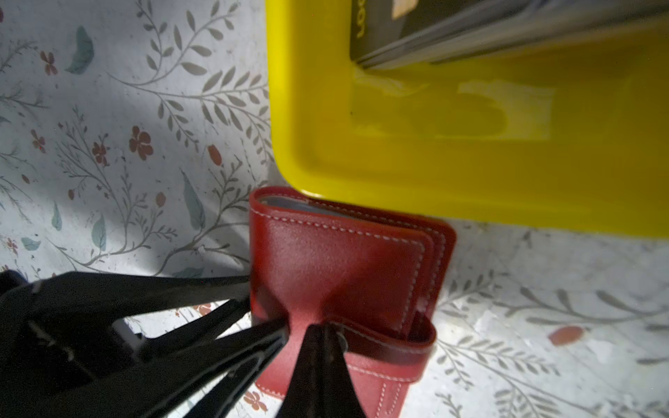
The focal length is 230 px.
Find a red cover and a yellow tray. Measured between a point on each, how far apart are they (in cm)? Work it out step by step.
Red cover: at (351, 269), depth ≈ 8.4 cm
Yellow tray: at (533, 140), depth ≈ 7.1 cm
Offset across the image ≈ 6.7 cm
Depth offset = 8.4 - 7.1 = 1.3 cm
Total distance = √(offset across the image² + depth offset²) = √(6.7² + 1.3²) = 6.8 cm
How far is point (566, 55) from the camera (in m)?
0.06
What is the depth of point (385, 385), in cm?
9.9
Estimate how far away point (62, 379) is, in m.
0.08
